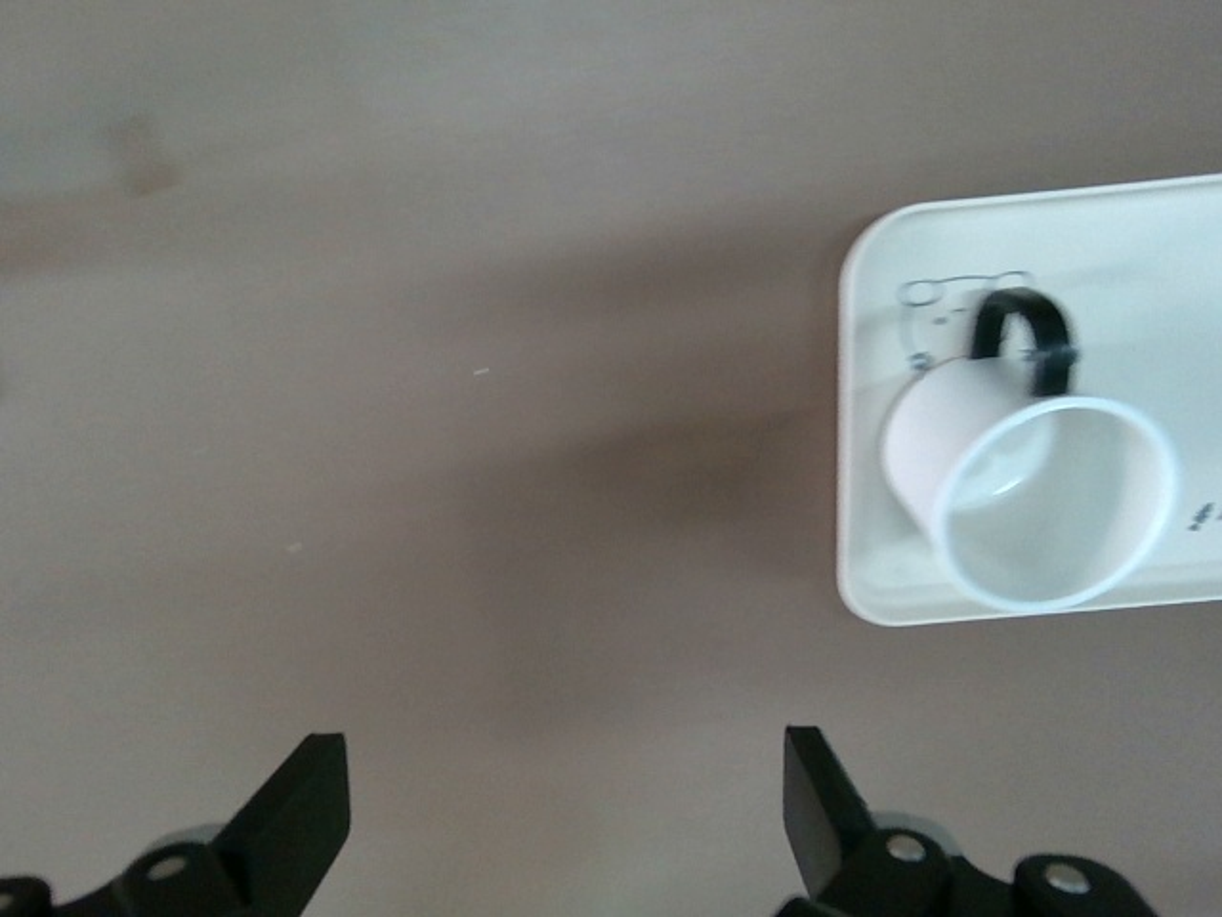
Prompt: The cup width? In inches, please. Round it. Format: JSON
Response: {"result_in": 3}

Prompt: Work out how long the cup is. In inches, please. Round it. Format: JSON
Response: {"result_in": 5}

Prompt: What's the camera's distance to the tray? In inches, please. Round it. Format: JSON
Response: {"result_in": 14}

